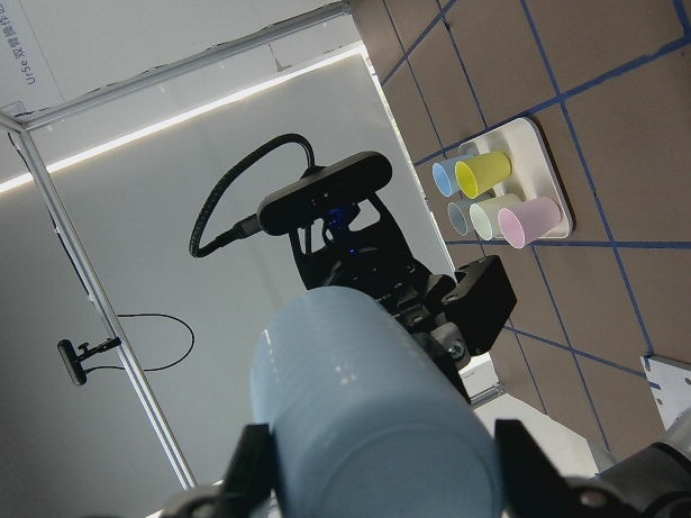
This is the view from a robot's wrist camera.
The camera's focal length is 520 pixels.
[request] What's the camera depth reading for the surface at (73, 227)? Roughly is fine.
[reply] 55 inches.
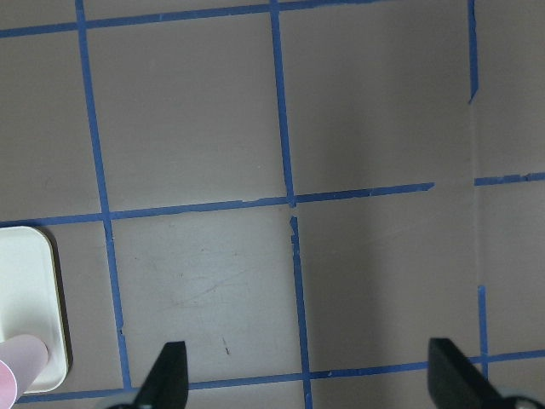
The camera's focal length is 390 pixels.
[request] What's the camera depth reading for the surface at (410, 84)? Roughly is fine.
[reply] 20 inches.
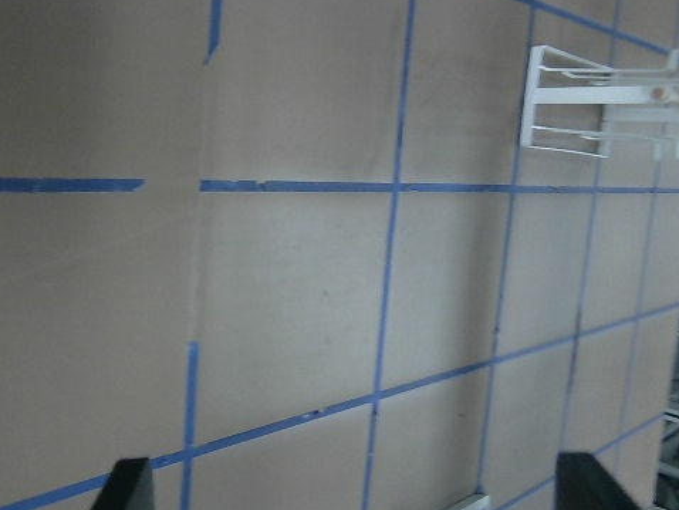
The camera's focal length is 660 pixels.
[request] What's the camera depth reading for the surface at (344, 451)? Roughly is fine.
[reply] 29 inches.
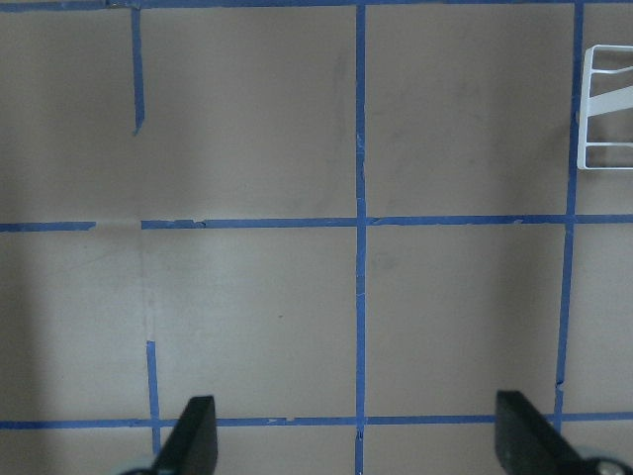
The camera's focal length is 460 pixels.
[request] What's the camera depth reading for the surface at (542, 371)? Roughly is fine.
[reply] 21 inches.
